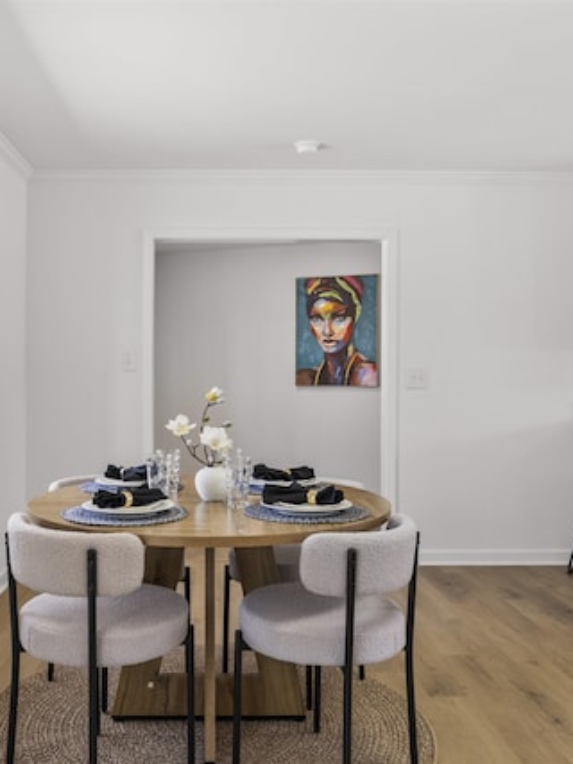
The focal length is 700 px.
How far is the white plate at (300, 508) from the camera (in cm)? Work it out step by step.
Edge pixels: (263, 506), (353, 504)
Physical span ≈ 27.5 cm
Apparent span = √((353 − 263)² + (506 − 504)²) = 90 px
Depth = focal length × physical span / apparent span = 700 × 27.5 / 90 = 213.9 cm
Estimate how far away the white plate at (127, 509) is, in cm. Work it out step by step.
Edge pixels: (81, 508), (176, 505)
Physical span ≈ 28.4 cm
Apparent span = √((176 − 81)² + (508 − 505)²) = 95 px
Depth = focal length × physical span / apparent span = 700 × 28.4 / 95 = 209.3 cm
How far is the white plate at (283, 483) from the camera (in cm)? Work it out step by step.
Edge pixels: (249, 483), (318, 482)
Physical span ≈ 25.5 cm
Apparent span = √((318 − 249)² + (483 − 482)²) = 69 px
Depth = focal length × physical span / apparent span = 700 × 25.5 / 69 = 258.7 cm
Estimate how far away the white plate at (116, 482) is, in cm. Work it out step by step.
Edge pixels: (93, 479), (144, 485)
Physical span ≈ 18.4 cm
Apparent span = √((144 − 93)² + (485 − 479)²) = 51 px
Depth = focal length × physical span / apparent span = 700 × 18.4 / 51 = 252.5 cm
